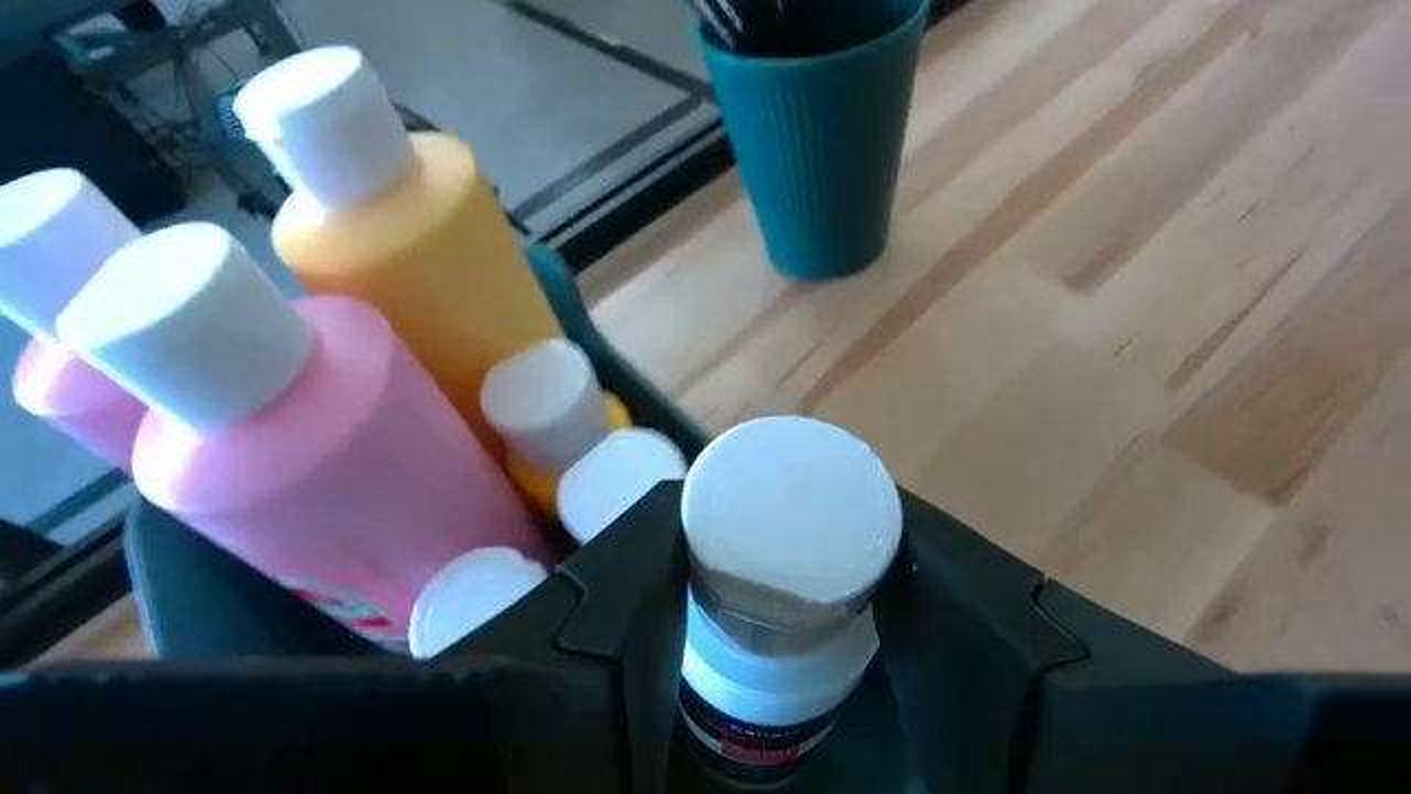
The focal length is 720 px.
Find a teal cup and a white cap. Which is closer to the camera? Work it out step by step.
Teal cup: at (816, 100), depth ≈ 23.3 cm
White cap: at (179, 320), depth ≈ 10.2 cm
Compare the depths: 10.2 < 23.3
Answer: white cap
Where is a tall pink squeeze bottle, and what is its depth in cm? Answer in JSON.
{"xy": [311, 453], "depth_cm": 11.7}
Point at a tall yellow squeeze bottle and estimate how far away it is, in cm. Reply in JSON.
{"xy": [393, 239], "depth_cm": 14.9}
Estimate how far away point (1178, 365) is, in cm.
25.4
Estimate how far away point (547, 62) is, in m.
2.325
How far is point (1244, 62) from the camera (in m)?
0.349
